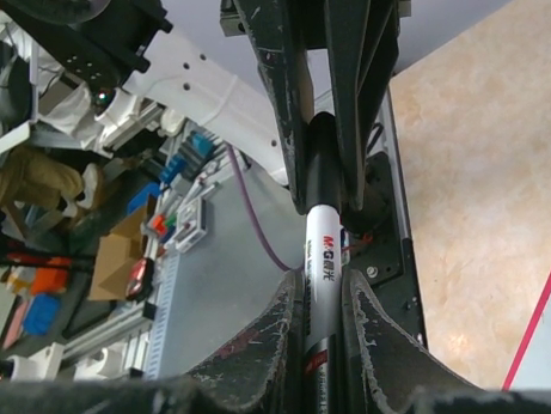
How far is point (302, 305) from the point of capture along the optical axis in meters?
0.11

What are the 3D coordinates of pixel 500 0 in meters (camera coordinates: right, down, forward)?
(0.336, -0.309, 0.736)

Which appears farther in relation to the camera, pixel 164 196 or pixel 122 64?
pixel 164 196

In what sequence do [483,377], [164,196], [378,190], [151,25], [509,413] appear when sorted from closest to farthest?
[509,413], [483,377], [151,25], [378,190], [164,196]

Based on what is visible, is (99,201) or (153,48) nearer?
(153,48)

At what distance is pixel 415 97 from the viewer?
2.370 feet

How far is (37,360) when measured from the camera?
1.06 m

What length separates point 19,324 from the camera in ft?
12.42

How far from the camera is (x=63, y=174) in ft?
11.00

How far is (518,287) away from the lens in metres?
0.47

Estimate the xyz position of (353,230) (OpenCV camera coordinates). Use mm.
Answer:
(100, 30, 647)

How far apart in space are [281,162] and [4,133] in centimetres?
47.7

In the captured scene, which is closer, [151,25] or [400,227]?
[151,25]

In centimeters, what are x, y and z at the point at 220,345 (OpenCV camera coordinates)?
(-7.7, 20.0, 76.1)

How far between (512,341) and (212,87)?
0.37 metres

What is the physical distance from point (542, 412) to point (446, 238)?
56.3 cm

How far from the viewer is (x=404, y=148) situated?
0.69 metres

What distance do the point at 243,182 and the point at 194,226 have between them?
117 millimetres

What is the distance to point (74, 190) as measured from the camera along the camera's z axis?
339.2 cm

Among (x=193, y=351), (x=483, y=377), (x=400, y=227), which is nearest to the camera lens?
(x=483, y=377)

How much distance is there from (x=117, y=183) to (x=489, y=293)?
10.651 feet

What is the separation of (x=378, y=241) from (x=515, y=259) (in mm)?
183

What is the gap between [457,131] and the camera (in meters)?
0.63
